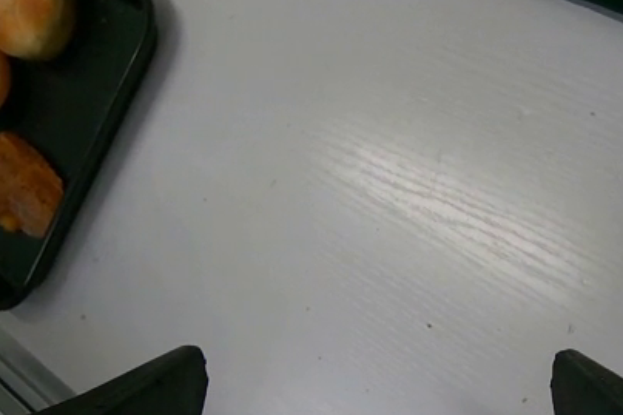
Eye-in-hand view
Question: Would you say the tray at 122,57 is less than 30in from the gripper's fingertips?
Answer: yep

